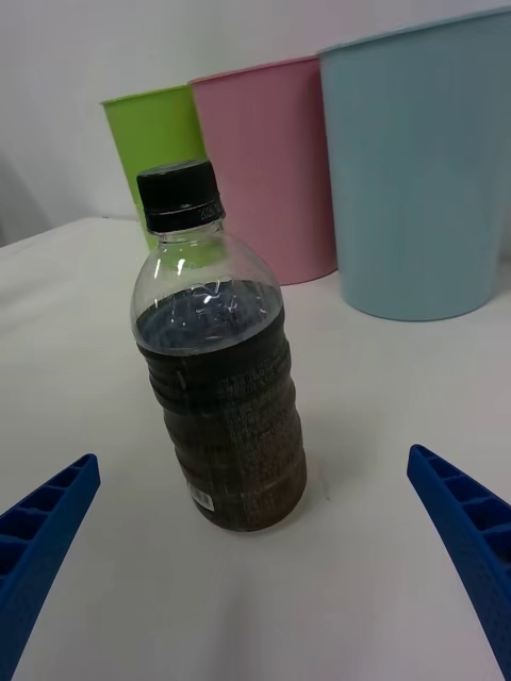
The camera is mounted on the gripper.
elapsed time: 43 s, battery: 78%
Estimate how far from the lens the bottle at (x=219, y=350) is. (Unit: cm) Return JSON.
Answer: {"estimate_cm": 16.5}
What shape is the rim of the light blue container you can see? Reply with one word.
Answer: Round
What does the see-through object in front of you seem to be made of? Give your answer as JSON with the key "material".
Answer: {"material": "plastic"}
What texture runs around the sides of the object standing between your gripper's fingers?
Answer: It has horizontal ridges running around its sides.
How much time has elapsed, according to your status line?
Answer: The elapsed time is 43 seconds.
